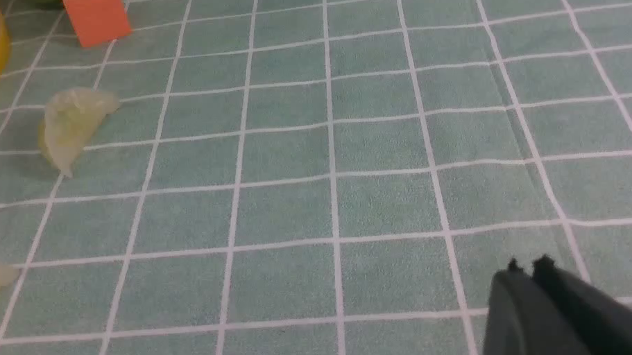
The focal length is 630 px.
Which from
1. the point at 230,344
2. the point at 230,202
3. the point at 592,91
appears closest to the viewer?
the point at 230,344

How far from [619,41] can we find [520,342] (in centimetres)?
32.1

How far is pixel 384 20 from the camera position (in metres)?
0.40

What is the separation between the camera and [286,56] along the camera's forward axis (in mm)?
388

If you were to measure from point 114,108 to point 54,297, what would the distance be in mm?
130

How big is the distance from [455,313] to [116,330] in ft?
0.46

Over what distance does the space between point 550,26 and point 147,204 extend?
254 mm

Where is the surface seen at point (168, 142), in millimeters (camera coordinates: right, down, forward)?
(-81, -19, 344)

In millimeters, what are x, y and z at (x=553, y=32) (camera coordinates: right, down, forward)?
(138, -85, 374)

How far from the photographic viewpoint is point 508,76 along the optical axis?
0.35 meters

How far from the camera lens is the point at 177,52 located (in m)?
0.41

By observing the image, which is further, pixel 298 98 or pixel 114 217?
pixel 298 98

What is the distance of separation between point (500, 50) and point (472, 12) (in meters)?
0.04

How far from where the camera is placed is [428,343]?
9.62 inches

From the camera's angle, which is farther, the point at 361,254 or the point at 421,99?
the point at 421,99

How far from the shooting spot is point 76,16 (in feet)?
1.33

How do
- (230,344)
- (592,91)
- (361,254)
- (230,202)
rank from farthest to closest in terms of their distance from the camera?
(592,91)
(230,202)
(361,254)
(230,344)

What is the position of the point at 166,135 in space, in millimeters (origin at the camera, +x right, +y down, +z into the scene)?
(-83, -24, 348)

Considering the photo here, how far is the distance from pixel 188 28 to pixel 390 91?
15.7 cm

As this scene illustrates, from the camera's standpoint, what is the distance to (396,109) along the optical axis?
341mm

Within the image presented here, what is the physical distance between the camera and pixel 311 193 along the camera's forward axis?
0.998ft

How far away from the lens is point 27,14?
461mm

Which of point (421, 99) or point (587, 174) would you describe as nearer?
point (587, 174)
